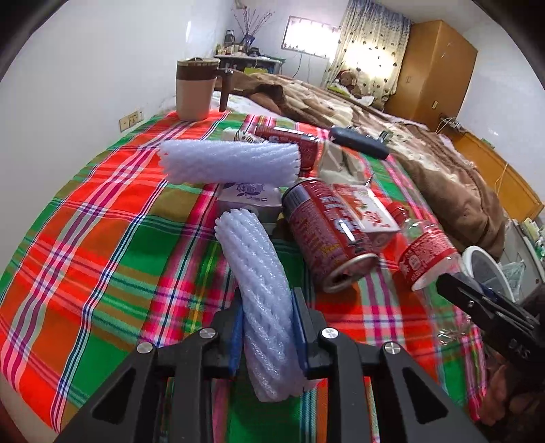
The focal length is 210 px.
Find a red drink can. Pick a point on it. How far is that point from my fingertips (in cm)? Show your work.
Where the fingertips would meet: pixel (269, 294), depth: about 13.1 cm
Red drink can: pixel (324, 235), depth: about 13.9 cm
Ahead = object depth - fingertip depth = 13.9 - 13.1 = 0.8 cm
Right of the fingertips: about 3.7 cm
Down from the fingertips: about -3.7 cm
Distance = sqrt(ahead^2 + right^2 + down^2) = sqrt(0.8^2 + 3.7^2 + (-3.7)^2) = 5.3 cm
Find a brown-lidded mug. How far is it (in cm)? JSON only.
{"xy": [194, 90], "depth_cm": 30.3}
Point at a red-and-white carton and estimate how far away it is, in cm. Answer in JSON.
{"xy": [368, 211], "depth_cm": 18.4}
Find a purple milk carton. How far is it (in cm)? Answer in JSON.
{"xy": [248, 198], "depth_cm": 15.7}
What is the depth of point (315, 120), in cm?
59.0
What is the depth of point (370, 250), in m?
0.13
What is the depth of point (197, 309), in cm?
12.7
